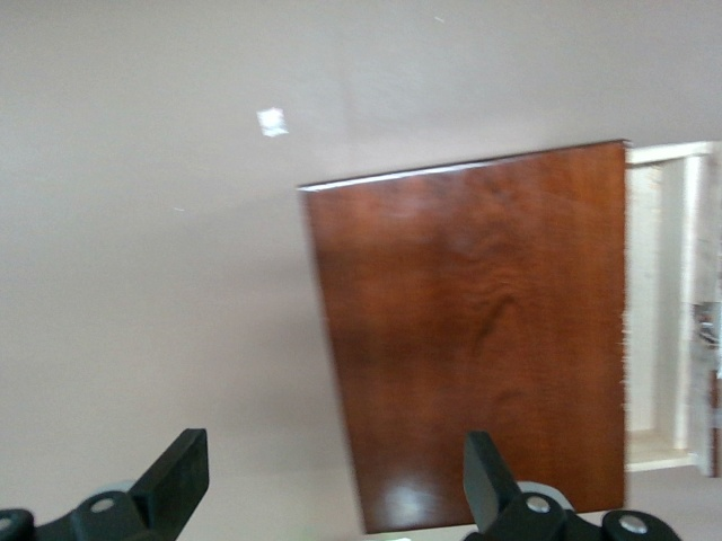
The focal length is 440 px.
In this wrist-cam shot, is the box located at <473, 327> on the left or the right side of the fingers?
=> right
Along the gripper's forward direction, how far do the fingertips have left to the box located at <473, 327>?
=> 0.21 metres
